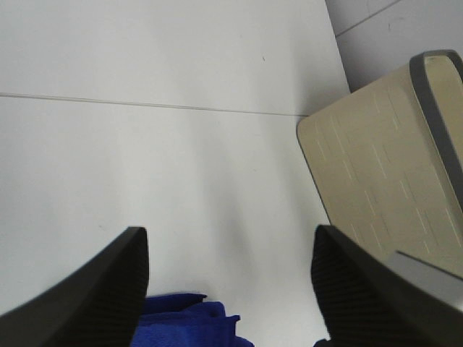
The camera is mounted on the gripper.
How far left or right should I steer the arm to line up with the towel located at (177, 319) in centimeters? 4.9 centimeters to the left
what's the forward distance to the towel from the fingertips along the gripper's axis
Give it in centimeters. about 17.3 centimeters
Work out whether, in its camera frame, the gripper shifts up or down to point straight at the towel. down
